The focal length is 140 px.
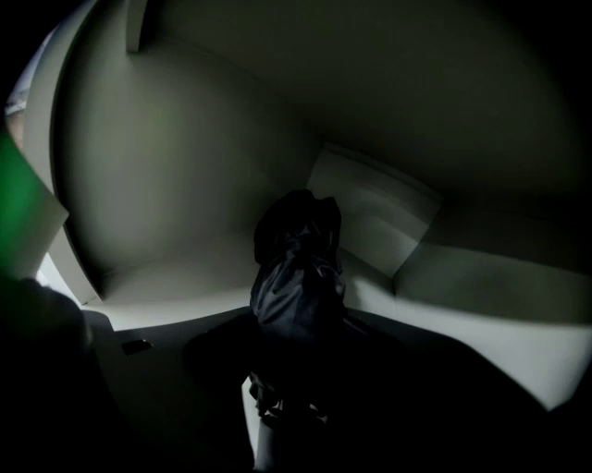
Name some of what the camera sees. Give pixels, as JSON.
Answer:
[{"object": "dark folded umbrella", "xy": [296, 268]}]

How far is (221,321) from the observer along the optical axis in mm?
63
